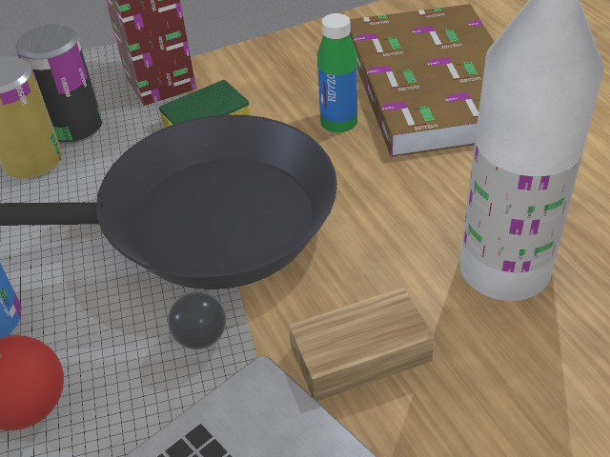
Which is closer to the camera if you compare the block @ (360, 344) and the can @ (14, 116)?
The block
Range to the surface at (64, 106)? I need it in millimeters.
Approx. 882 mm
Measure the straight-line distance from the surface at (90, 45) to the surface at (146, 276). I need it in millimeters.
Approx. 1806 mm
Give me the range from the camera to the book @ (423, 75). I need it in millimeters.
Approx. 930 mm
